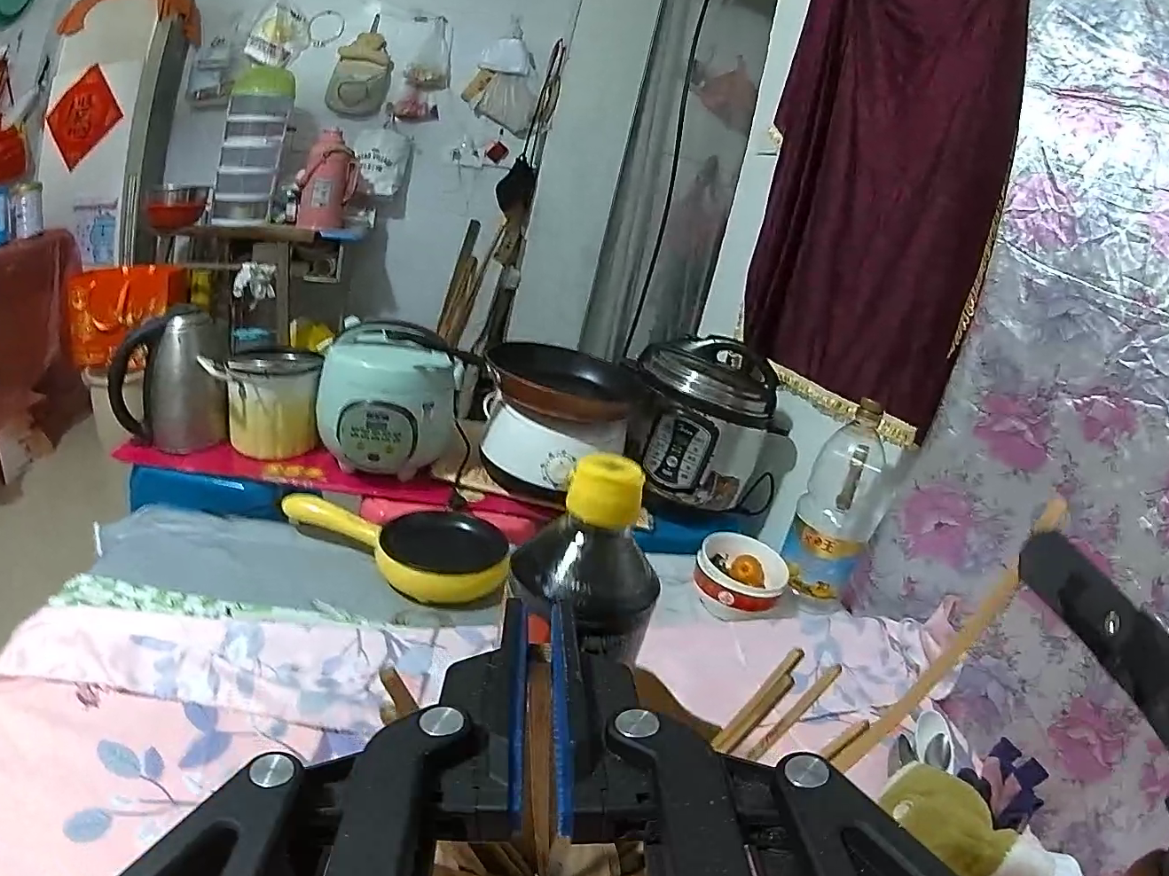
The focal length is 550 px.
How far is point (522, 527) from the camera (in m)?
0.787
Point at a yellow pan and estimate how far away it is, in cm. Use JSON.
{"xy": [435, 557], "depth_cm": 57.3}
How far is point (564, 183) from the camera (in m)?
1.870
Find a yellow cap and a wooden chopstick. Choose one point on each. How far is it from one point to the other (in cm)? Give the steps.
Yellow cap: at (603, 493), depth ~ 23.8 cm
Wooden chopstick: at (825, 681), depth ~ 20.9 cm
Offset across the image ~ 13.1 cm
Depth offset = 23.8 - 20.9 = 2.9 cm
Straight-line distance = sqrt(offset across the image**2 + depth offset**2) = sqrt(13.1**2 + 2.9**2) = 13.4 cm
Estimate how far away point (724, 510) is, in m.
0.889
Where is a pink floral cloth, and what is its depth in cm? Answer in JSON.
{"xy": [105, 725], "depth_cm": 28.5}
